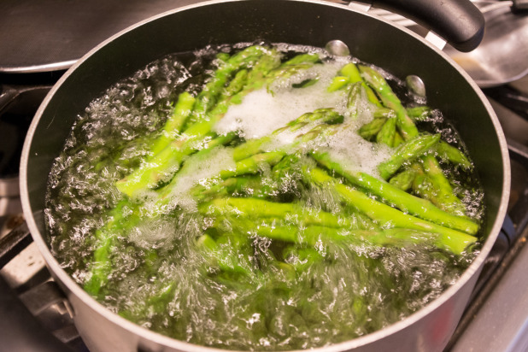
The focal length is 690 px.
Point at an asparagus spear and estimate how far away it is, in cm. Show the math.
Position in the image: (207, 124)
Endpoints: (123, 192), (316, 55)
Size in pixels = √((316 − 123)² + (192 − 55)²) = 237 px
Actual size ≈ 12.5 cm
Distance = focal length × actual size ÷ size in pixels = 690 × 12.5 ÷ 237 = 36.4 cm
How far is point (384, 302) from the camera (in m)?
0.31
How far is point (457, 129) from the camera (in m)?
0.38
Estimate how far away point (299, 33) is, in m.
0.41
